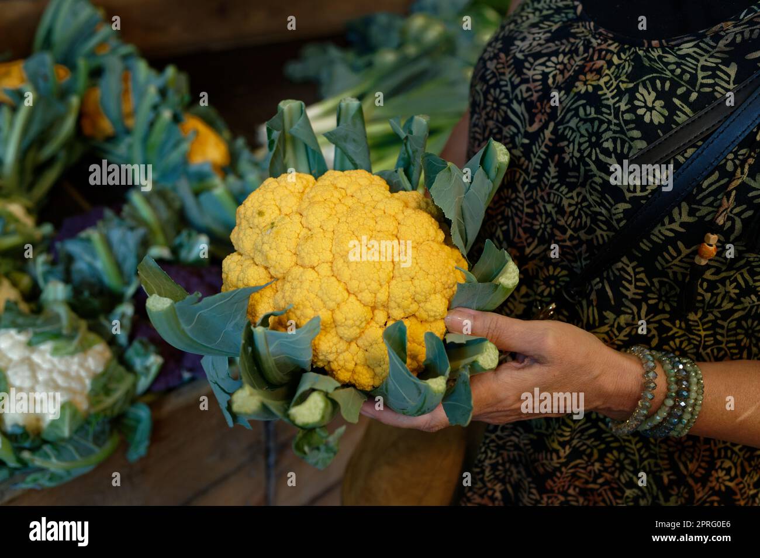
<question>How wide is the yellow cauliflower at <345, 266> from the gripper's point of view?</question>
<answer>Around 15.7 cm.</answer>
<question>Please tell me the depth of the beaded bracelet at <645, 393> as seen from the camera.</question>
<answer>Around 57.9 cm.</answer>
